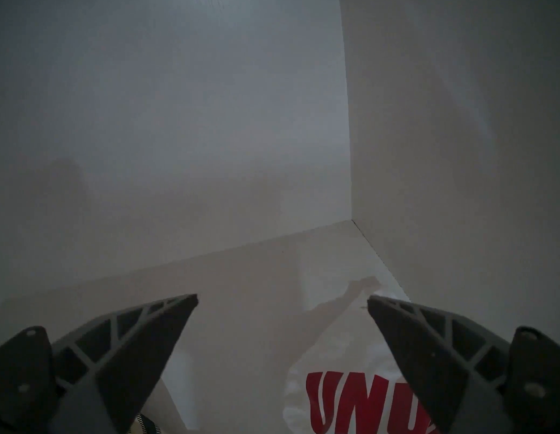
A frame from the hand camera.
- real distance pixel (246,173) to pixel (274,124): 10 cm
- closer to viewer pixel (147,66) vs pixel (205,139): pixel (147,66)
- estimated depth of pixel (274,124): 43 cm
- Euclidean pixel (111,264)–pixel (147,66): 39 cm
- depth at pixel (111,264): 52 cm
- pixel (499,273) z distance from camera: 20 cm
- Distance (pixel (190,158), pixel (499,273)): 44 cm
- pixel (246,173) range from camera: 46 cm
